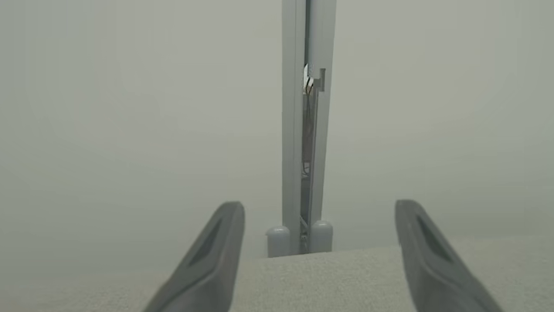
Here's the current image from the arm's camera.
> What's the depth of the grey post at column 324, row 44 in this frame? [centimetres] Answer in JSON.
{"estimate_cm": 56.0}
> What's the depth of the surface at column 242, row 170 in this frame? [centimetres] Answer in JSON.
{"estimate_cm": 60.5}
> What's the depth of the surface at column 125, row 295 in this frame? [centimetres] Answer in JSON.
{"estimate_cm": 32.0}
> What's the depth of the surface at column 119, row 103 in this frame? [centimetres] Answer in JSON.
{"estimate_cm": 55.4}
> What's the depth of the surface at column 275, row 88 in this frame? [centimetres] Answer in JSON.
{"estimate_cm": 56.8}
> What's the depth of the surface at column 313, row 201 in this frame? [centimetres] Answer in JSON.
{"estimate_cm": 64.9}
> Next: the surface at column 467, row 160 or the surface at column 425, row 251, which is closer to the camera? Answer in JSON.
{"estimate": "surface at column 425, row 251"}
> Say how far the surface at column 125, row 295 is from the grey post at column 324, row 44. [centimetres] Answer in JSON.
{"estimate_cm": 41.7}
